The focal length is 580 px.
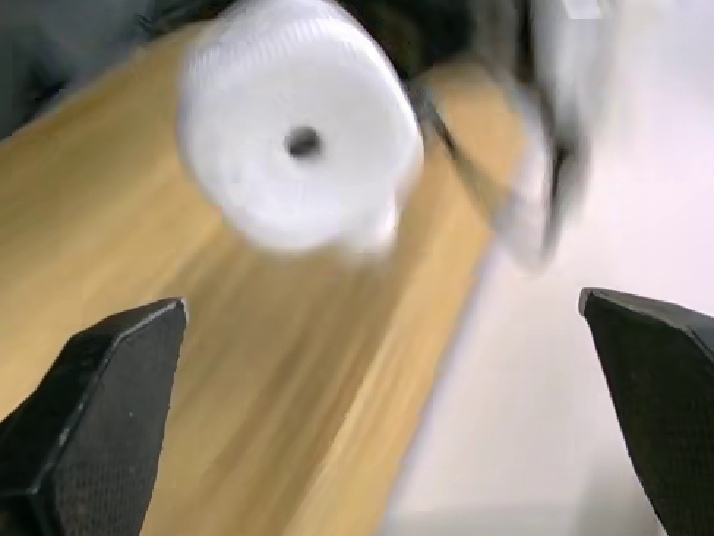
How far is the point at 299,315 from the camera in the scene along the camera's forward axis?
1.136 feet

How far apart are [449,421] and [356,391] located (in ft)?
0.30

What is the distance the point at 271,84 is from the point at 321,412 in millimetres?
259

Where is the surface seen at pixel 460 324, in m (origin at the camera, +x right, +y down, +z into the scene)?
(0.080, 0.045, 0.453)

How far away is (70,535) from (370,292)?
1.108 feet

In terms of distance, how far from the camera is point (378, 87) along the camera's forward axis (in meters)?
0.11

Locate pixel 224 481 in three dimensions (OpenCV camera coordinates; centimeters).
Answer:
(-6.7, 10.7, 28.5)

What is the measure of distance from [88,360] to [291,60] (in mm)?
66

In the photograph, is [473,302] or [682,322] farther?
[473,302]

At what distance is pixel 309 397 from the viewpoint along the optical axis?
0.34 meters

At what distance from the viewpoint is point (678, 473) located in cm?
7.7

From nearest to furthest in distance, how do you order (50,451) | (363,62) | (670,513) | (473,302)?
(50,451) < (670,513) < (363,62) < (473,302)

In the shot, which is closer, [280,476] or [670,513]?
[670,513]

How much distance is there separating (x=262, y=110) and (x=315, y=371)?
0.25 m

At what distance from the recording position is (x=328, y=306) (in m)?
0.37

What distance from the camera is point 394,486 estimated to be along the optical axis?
360mm

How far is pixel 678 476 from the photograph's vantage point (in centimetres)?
7.7

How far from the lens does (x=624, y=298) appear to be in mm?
97

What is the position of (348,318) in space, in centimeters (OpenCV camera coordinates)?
(-0.6, 3.4, 37.5)

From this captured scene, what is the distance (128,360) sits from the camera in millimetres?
76

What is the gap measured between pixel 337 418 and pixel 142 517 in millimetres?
272

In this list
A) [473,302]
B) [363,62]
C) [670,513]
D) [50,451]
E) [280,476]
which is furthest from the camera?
[473,302]

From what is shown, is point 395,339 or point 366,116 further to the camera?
point 395,339
